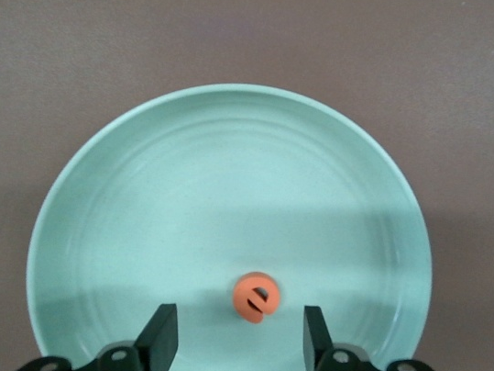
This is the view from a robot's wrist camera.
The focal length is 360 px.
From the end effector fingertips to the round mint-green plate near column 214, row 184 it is 0.07 m.
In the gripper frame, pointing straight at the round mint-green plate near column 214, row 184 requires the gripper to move up.
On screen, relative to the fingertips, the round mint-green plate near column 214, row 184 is higher.
